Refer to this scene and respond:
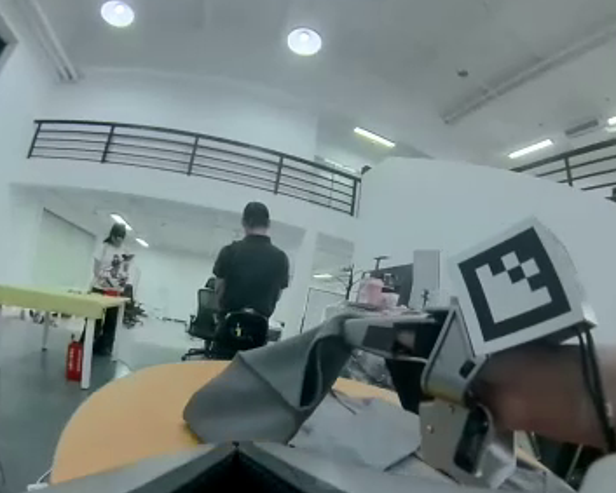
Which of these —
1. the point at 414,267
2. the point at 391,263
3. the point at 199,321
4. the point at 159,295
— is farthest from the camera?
the point at 159,295

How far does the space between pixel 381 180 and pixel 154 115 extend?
13.258 ft

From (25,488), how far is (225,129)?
526.8cm

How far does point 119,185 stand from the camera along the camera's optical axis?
359.0 centimetres

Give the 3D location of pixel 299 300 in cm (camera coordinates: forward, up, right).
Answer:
(444.0, -90.1, -12.7)

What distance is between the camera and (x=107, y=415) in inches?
10.71

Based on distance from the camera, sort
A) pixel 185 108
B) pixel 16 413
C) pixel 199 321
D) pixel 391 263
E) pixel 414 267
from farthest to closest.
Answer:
pixel 185 108, pixel 391 263, pixel 199 321, pixel 414 267, pixel 16 413

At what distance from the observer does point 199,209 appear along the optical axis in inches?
167.64

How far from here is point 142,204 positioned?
162.41 inches

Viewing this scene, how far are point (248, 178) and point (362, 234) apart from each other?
2146 millimetres

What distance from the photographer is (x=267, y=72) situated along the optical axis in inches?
193.10

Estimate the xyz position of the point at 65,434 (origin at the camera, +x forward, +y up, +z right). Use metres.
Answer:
(0.183, -0.231, -0.299)

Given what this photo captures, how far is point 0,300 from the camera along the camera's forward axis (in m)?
1.148

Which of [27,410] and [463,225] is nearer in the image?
[27,410]

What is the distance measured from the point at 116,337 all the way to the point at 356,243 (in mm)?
4007

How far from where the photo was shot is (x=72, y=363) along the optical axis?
1433 mm

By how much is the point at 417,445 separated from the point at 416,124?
272.30 inches

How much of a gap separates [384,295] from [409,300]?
1.313 metres

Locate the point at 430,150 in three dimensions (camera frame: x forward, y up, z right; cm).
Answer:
(627.0, 225.6, 285.4)

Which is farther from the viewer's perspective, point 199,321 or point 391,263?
point 391,263

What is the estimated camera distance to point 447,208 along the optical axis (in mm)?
3181

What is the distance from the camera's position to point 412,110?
19.761 ft

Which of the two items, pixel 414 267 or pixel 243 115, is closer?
pixel 414 267
